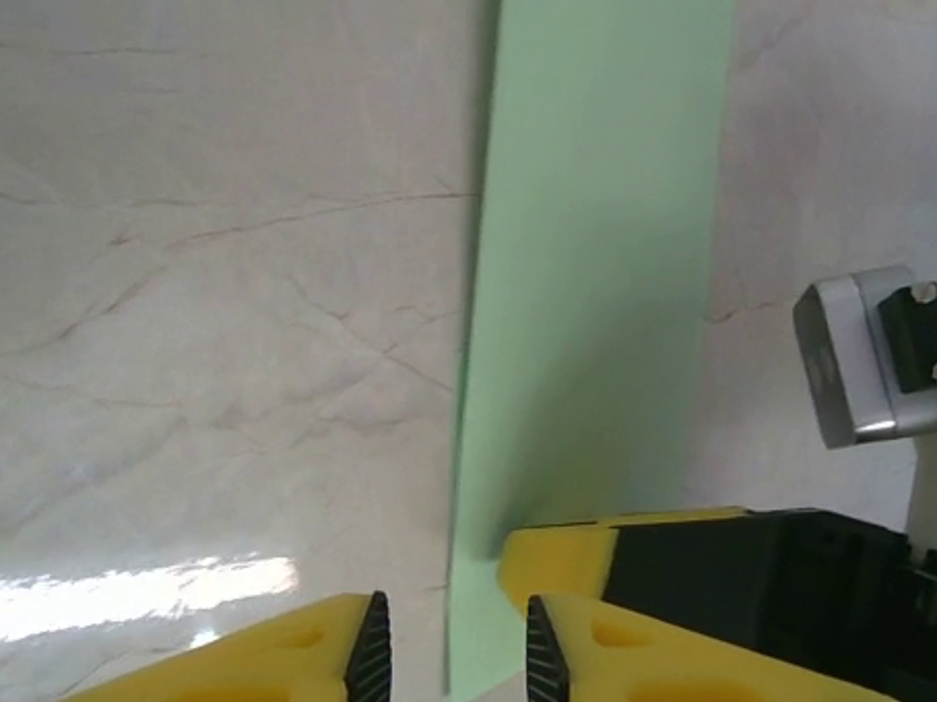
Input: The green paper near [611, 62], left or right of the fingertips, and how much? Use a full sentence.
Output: The arm's lateral step to align the jaws with the green paper near [611, 62] is 42 mm to the right.
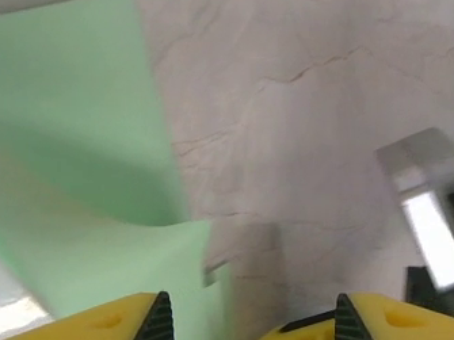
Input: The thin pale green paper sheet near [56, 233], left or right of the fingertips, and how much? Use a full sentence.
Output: The arm's lateral step to align the jaws with the thin pale green paper sheet near [56, 233] is 52 mm to the left.
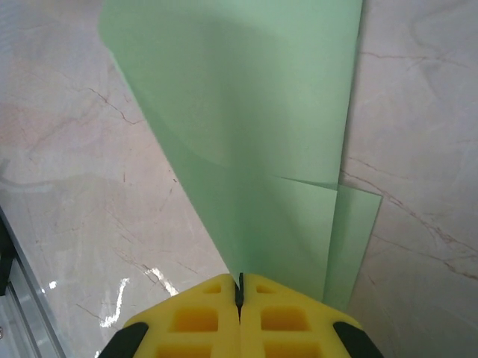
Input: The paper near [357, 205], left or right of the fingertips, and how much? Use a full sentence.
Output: The arm's lateral step to align the jaws with the paper near [357, 205] is 33 mm to the right.
